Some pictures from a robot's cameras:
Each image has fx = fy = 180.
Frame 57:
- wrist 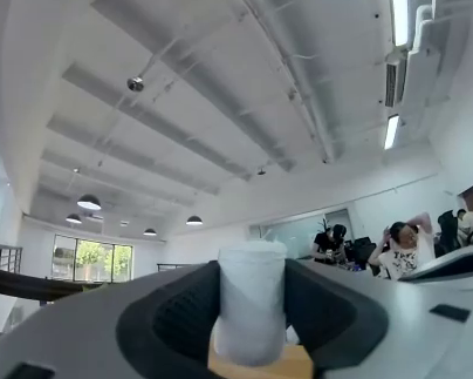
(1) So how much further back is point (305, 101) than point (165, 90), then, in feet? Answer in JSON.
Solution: {"estimate_ft": 1.3}
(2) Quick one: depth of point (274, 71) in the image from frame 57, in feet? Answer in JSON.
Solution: {"estimate_ft": 6.5}
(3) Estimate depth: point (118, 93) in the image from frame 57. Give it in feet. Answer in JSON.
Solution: {"estimate_ft": 7.9}
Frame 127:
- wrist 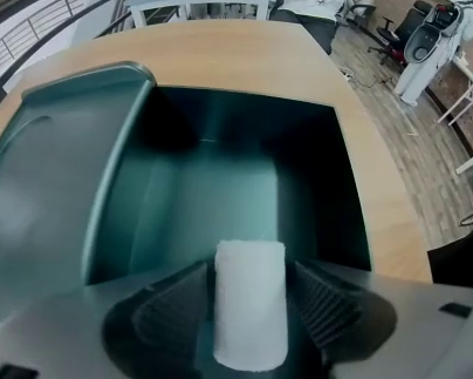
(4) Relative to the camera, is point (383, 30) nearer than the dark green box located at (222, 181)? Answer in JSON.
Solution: {"estimate": false}
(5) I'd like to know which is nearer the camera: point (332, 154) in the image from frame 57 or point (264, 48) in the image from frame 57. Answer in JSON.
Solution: {"estimate": "point (264, 48) in the image from frame 57"}
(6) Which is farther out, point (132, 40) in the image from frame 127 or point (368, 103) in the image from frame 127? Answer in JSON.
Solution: {"estimate": "point (368, 103) in the image from frame 127"}
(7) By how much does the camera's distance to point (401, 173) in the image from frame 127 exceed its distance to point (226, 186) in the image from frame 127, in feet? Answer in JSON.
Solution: {"estimate_ft": 2.8}
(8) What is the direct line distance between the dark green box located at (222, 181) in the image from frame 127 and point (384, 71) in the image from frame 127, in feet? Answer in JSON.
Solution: {"estimate_ft": 9.6}
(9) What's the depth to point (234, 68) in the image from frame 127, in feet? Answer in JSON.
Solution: {"estimate_ft": 0.7}
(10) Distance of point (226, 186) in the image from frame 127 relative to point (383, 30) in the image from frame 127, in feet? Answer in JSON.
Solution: {"estimate_ft": 10.9}
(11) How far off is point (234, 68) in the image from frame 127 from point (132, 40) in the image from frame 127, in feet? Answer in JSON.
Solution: {"estimate_ft": 0.9}
